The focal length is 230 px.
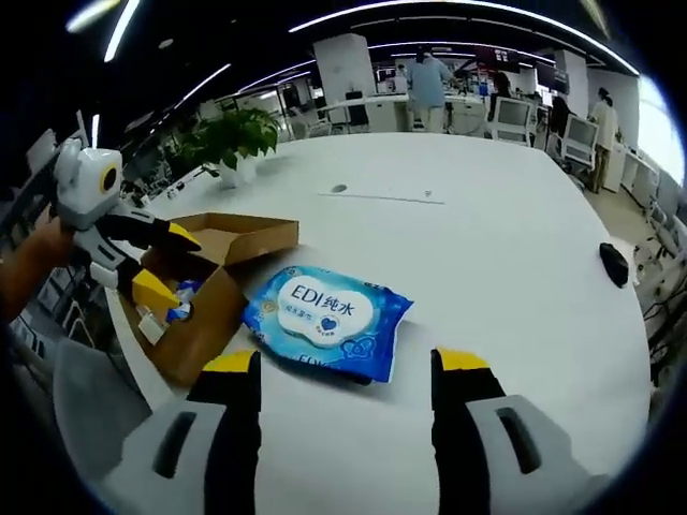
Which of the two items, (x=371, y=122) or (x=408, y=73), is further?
(x=371, y=122)

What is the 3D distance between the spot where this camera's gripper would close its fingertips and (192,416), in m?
0.10

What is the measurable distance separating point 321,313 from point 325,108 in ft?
12.14

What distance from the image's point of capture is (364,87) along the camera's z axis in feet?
14.29

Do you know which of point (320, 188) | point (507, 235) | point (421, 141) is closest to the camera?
point (507, 235)

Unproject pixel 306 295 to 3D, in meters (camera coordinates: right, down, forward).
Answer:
(-0.043, 0.048, 0.251)

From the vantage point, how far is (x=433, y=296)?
266 millimetres

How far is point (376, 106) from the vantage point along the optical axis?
2591mm

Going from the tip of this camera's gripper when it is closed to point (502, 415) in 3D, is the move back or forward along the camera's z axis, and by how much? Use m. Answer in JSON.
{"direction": "back", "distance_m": 0.087}

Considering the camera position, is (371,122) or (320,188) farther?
(371,122)

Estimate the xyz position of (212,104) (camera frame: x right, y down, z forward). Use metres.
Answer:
(-3.714, -4.171, 4.504)

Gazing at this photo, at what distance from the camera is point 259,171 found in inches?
32.49

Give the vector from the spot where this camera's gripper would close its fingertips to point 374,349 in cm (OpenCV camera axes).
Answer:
(1.6, 3.5, 7.0)

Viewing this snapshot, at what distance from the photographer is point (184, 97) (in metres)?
3.79

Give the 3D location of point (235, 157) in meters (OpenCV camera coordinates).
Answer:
(-0.341, -0.301, 0.604)

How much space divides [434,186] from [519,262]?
0.880 ft

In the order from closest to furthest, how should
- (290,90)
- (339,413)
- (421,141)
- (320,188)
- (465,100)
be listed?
(339,413) < (320,188) < (421,141) < (465,100) < (290,90)

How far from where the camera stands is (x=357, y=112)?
160.94 inches

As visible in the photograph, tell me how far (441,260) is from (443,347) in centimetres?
13.5

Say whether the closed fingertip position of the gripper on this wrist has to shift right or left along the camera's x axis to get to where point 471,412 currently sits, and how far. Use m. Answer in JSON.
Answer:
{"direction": "right", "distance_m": 0.027}

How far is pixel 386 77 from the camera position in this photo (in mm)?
4209

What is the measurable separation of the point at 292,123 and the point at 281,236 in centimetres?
537.9

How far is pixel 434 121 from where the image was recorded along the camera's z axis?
2.20m

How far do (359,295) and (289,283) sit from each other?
8.6cm

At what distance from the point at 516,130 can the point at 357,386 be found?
2600mm

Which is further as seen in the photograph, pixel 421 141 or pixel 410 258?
pixel 421 141

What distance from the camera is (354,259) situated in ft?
1.13
